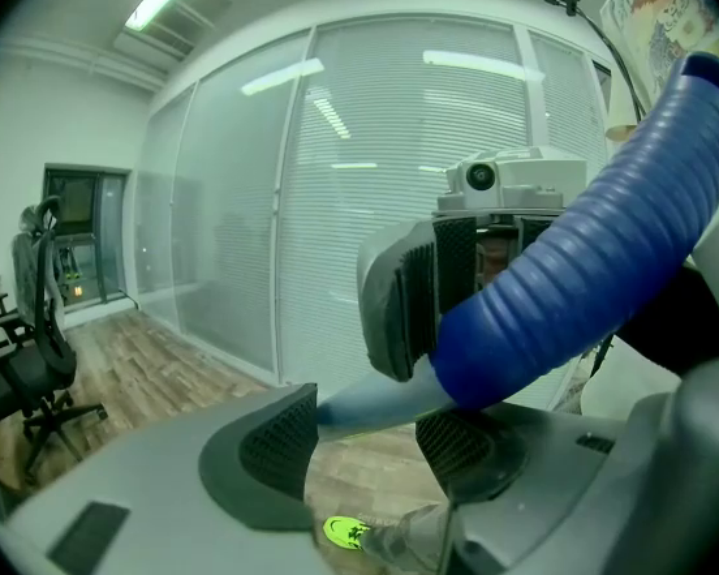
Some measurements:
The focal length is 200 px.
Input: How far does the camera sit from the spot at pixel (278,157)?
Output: 92.0 cm
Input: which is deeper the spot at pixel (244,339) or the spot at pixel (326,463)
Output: the spot at pixel (244,339)
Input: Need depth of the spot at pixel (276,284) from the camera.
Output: 108.0 cm
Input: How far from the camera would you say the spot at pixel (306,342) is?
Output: 111.2 cm
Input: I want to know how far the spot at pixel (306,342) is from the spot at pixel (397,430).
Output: 75.6 cm
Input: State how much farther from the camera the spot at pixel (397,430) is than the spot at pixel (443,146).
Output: 27.5 cm
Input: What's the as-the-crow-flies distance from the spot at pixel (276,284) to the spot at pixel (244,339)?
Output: 54.7 cm
